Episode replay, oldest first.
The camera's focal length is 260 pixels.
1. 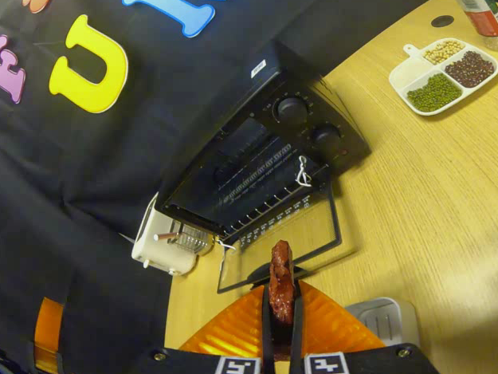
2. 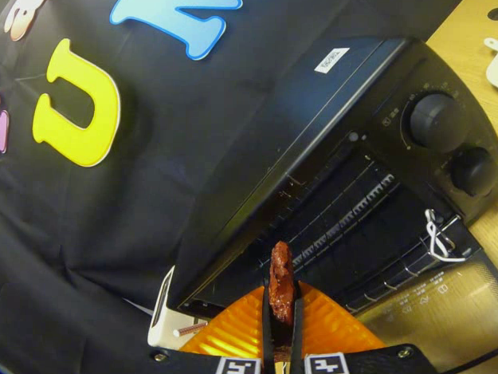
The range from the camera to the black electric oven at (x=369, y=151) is 13.1 cm.
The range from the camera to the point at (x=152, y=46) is 42.8 cm.
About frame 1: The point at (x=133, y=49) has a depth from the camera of 55.6 cm.
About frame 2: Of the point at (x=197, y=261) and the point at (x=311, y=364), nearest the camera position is the point at (x=311, y=364).
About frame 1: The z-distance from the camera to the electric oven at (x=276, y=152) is 47.7 cm.
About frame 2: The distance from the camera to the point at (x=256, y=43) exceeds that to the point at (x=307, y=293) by 31.5 cm.
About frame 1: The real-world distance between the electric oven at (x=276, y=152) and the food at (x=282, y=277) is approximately 38.3 cm.
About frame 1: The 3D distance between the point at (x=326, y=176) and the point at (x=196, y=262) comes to 46.0 cm.
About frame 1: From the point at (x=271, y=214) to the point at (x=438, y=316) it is 29.9 cm.
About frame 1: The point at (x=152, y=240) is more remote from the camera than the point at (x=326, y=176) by 23.2 cm.
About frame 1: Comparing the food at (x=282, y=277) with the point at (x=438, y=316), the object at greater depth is the point at (x=438, y=316).
